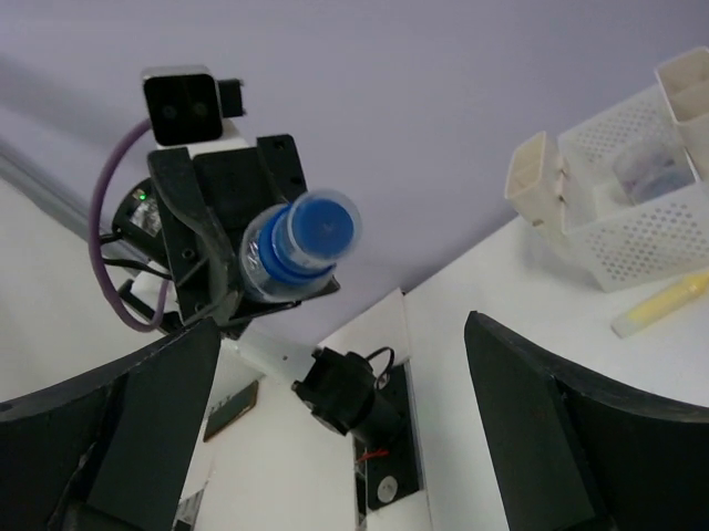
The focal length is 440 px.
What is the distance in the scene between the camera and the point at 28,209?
765 mm

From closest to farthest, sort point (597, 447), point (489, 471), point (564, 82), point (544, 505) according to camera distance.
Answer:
point (597, 447)
point (544, 505)
point (489, 471)
point (564, 82)

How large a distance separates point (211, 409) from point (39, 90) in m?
0.728

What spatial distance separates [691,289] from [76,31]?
793 mm

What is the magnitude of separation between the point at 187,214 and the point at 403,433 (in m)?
0.438

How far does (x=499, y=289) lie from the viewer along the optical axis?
615 millimetres

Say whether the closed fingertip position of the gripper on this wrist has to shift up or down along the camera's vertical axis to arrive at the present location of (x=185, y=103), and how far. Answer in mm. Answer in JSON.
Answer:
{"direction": "up", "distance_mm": 115}

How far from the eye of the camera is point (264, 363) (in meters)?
0.528

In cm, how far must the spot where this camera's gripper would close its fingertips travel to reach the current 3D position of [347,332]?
69.0

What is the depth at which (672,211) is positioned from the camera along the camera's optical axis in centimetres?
39.2

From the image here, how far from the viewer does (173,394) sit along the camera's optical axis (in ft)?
0.365

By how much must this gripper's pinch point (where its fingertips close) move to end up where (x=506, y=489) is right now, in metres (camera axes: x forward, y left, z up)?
(-0.039, -0.043, -0.037)

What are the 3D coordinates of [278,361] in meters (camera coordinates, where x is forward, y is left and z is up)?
(0.527, 0.094, -0.111)

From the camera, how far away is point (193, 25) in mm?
580

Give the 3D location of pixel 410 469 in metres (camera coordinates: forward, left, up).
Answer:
(0.508, -0.063, -0.234)

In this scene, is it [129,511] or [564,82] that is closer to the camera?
[129,511]

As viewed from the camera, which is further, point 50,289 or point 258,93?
point 50,289

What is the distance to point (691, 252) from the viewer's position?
0.415m

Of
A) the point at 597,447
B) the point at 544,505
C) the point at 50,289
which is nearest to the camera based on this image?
the point at 597,447

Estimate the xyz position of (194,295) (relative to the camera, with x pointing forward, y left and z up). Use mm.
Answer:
(224, 83, -14)

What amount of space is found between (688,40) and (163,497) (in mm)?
775

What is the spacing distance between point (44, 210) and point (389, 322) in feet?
1.920

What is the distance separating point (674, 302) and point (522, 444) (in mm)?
411

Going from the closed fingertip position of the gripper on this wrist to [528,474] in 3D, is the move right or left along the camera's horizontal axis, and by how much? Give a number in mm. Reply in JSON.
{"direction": "right", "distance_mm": 43}

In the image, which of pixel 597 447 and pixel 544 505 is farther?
pixel 544 505

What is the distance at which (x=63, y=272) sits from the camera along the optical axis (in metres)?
0.841

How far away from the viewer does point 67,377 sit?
99.1 centimetres
